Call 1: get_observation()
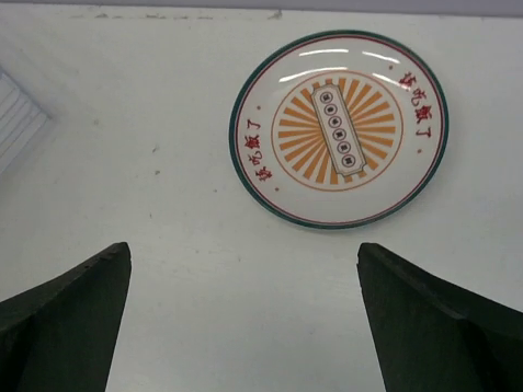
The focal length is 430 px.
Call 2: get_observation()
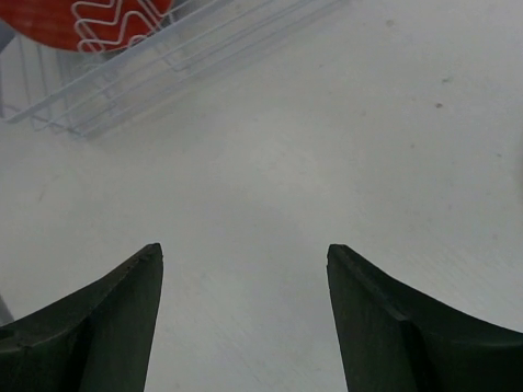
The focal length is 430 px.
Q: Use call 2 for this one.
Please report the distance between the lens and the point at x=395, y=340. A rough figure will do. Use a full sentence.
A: The point at x=395, y=340 is at a depth of 8 cm.
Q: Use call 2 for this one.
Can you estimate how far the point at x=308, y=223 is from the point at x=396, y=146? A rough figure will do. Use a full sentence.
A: A string stretched from the point at x=396, y=146 to the point at x=308, y=223 would measure 11 cm.
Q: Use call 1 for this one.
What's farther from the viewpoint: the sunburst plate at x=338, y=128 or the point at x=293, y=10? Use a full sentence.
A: As for the sunburst plate at x=338, y=128 and the point at x=293, y=10, the farther away is the point at x=293, y=10.
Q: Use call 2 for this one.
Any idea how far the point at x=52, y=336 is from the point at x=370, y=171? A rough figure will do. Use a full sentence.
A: The point at x=52, y=336 and the point at x=370, y=171 are 37 cm apart.
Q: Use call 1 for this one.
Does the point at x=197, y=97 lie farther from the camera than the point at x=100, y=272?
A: Yes
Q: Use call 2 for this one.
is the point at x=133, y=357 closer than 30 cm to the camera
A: Yes
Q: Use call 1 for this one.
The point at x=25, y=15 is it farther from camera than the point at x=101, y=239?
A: Yes
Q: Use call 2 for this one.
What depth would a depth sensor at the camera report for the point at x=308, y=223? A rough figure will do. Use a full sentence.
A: The point at x=308, y=223 appears at a camera distance of 42 cm.
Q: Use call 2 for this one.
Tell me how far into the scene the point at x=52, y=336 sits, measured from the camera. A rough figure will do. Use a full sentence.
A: The distance between the lens and the point at x=52, y=336 is 7 cm.
